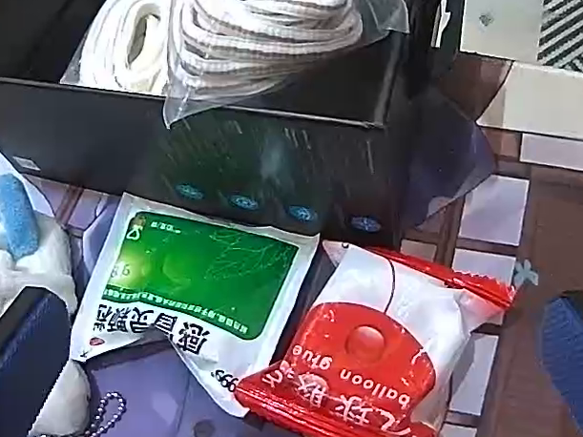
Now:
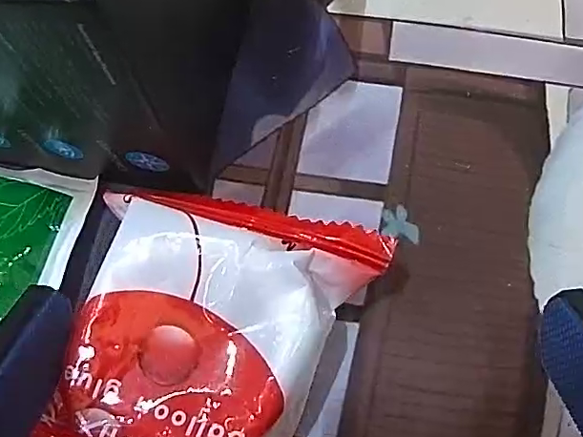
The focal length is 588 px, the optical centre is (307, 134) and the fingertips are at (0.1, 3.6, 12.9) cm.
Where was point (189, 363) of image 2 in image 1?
[378, 351]
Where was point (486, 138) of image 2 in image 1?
out of view
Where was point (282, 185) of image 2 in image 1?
[448, 244]
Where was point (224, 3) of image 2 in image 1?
[414, 118]
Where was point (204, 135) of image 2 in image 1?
[398, 209]
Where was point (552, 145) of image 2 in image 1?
out of view
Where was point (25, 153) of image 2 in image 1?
[267, 214]
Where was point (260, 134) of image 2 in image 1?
[433, 209]
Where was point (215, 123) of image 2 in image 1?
[402, 200]
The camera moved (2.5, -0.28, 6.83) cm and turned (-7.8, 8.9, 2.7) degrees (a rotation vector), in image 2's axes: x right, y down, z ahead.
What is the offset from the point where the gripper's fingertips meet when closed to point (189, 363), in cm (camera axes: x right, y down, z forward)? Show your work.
Same point in image 1: (378, 351)
Lens distortion: too large to triangulate
Estimated depth ≈ 10.2 cm
Right of the camera ≈ -2.2 cm
Down from the camera ≈ 4.3 cm
Offset = (right, down, depth) − fingertips = (-2.2, 4.3, 10.2) − (0.1, 3.6, 12.9) = (-2.3, 0.7, -2.7) cm
Between the fingers? maybe
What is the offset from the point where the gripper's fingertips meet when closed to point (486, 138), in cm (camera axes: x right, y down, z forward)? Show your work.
Same point in image 1: out of view, so can't triangulate
Estimated depth ≈ 14.3 cm
Right of the camera = (x − centre x) × depth ÷ focal length = (486 − 307) × 14.3 ÷ 588 = 4.4 cm
Down from the camera = (y − centre y) × depth ÷ focal length = (138 − 134) × 14.3 ÷ 588 = 0.1 cm
Offset = (right, down, depth) − fingertips = (4.4, 0.1, 14.3) − (0.1, 3.6, 12.9) = (4.3, -3.5, 1.4) cm
Between the fingers? no
